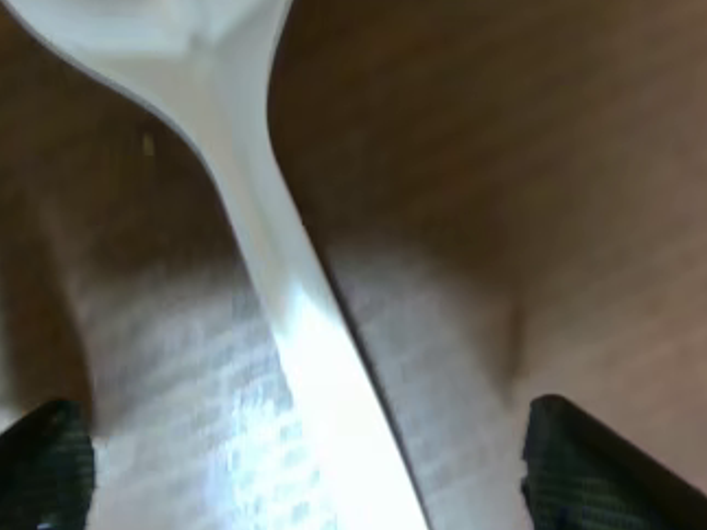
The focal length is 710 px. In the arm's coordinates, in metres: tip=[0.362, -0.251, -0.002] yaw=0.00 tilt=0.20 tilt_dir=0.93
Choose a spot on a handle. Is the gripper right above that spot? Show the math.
Handle: at (325, 366)
Spot straight below the gripper: (287, 422)
Gap right in the image ≈ 0.005 m
Gap up in the image ≈ 0.009 m
Image right, in the arm's axes = (cos(yaw), sin(yaw)) = (cos(0.00), sin(0.00)) = (1.000, 0.000)
Image up, in the arm's axes = (-sin(yaw), cos(yaw)) = (0.000, 1.000)
Move = gap right * image right + gap up * image up = 0.005 * (1.000, 0.000) + 0.009 * (0.000, 1.000) = (0.005, 0.009) m
Goal = tip + move = (0.362, -0.251) + (0.005, 0.009) = (0.367, -0.242) m
Length of the move = sqrt(0.005^2 + 0.009^2) = 0.010 m
Lined up (within 0.02 m)? 0.010 < 0.02, so yes
